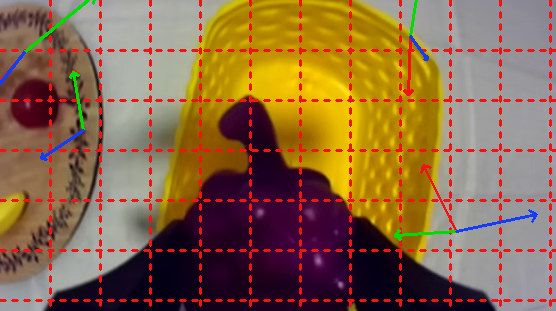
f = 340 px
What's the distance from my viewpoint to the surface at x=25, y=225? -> 27.0 cm
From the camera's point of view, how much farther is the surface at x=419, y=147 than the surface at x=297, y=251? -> 15.0 cm
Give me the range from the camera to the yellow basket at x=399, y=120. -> 28.2 cm
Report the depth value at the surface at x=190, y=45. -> 31.7 cm
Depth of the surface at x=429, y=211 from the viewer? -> 21.6 cm
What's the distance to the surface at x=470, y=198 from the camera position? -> 34.4 cm
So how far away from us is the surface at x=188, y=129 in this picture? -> 21.4 cm
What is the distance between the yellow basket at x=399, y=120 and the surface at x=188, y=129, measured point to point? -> 17.6 cm
